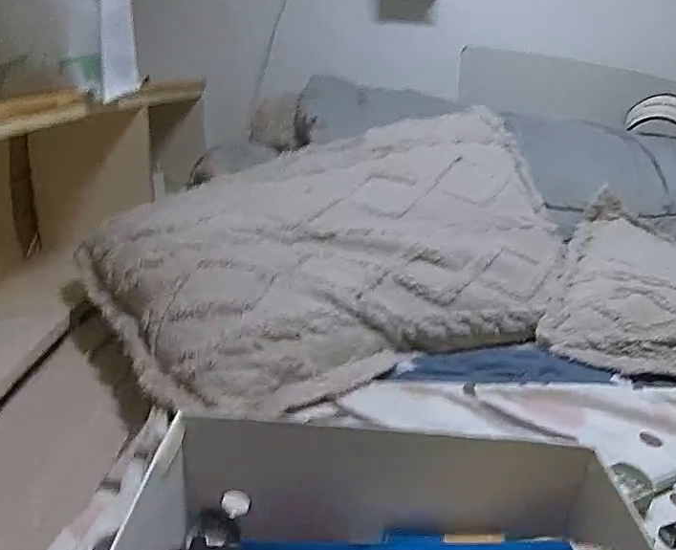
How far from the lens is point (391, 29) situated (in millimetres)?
1202

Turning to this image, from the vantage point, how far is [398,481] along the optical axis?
1.110ft

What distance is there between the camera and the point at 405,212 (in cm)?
75.7

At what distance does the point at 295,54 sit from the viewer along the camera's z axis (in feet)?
4.045

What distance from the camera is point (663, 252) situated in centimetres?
78.4

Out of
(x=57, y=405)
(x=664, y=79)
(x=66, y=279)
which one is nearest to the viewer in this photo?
(x=57, y=405)

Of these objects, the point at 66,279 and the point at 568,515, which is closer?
the point at 568,515

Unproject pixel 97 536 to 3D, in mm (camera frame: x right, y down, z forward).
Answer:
(-167, 167, 344)

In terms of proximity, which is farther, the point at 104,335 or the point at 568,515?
the point at 104,335

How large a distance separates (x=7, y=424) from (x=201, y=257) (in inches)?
10.37

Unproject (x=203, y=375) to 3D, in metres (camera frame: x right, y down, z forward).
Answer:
(-0.120, 0.086, 0.505)

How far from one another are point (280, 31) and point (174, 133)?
32.6cm

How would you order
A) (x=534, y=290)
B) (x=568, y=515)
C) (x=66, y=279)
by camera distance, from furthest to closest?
(x=66, y=279) > (x=534, y=290) > (x=568, y=515)

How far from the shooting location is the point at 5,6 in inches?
25.81

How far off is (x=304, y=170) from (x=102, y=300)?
0.321 m

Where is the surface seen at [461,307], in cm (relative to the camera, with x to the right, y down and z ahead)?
(14.8, 3.7, 69.7)

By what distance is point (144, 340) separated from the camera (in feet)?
1.838

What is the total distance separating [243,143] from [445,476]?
731mm

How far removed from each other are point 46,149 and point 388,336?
73.7 centimetres

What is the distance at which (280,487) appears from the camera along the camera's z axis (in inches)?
13.51

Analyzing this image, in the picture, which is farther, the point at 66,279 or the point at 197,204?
the point at 66,279

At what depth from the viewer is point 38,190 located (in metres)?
0.991

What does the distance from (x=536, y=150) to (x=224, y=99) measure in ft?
2.270
